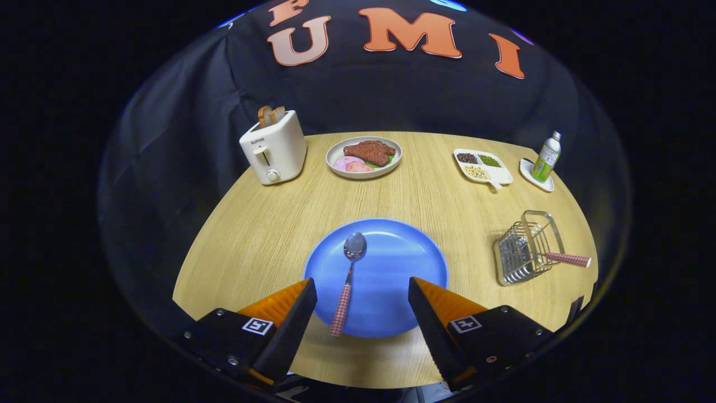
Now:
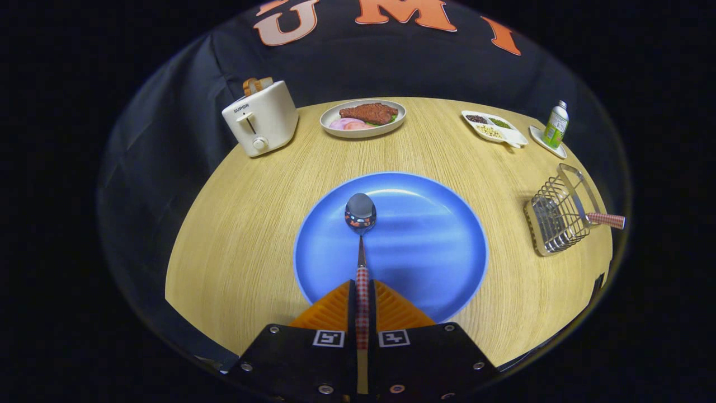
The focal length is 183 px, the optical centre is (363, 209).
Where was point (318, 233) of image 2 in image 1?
[320, 260]
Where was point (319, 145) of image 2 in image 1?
[324, 181]
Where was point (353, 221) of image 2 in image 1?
[348, 254]
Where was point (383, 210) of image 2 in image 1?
[372, 247]
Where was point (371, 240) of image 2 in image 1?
[359, 267]
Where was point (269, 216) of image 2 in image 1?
[281, 243]
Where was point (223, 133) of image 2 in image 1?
[234, 151]
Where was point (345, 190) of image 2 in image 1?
[345, 229]
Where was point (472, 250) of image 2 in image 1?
[436, 279]
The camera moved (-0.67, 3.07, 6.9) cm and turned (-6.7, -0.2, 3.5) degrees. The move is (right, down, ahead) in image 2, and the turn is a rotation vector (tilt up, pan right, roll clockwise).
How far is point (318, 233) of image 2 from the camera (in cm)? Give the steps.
In image 1: (320, 260)
Lens distortion: too large to triangulate
Depth ≈ 20.6 cm
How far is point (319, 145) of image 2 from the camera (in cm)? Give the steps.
In image 1: (324, 181)
Lens distortion: too large to triangulate
Depth ≈ 35.4 cm
